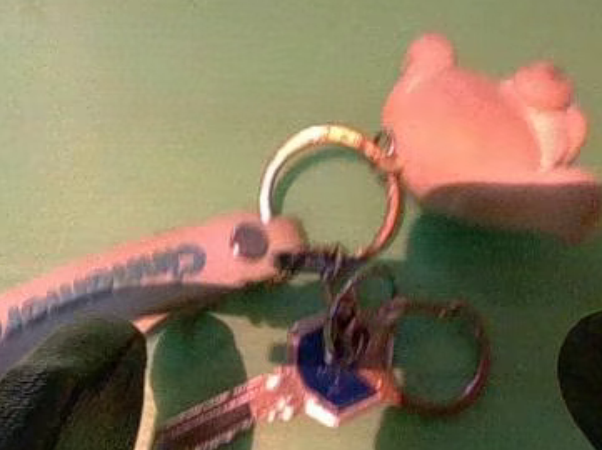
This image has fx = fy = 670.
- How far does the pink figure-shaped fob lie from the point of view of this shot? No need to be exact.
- Somewhere near 11 centimeters.
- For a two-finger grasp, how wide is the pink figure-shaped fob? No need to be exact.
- That'd be about 3 centimeters.
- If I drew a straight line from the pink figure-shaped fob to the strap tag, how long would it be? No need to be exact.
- The distance is about 7 centimeters.
